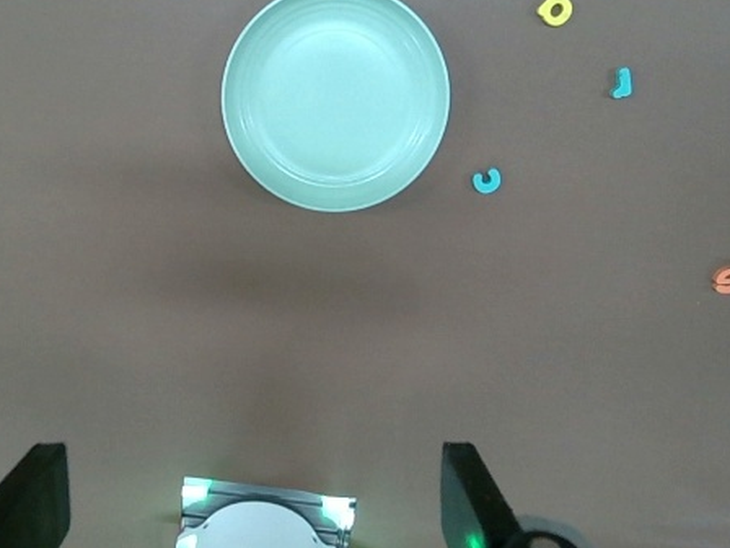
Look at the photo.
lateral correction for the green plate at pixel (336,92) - right
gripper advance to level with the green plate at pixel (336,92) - 412 millimeters
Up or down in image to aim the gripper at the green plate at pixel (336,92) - up
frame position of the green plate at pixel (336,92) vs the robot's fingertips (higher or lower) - higher
